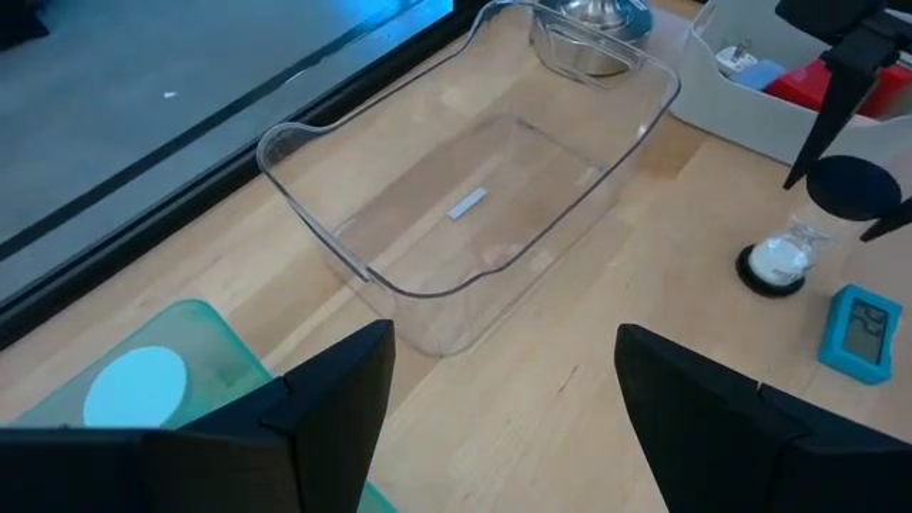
> Compute the displacement from the fingertips to the blue clock seen at (857, 346) in the end-effector frame.
25 centimeters to the right; 10 centimeters down; 17 centimeters forward
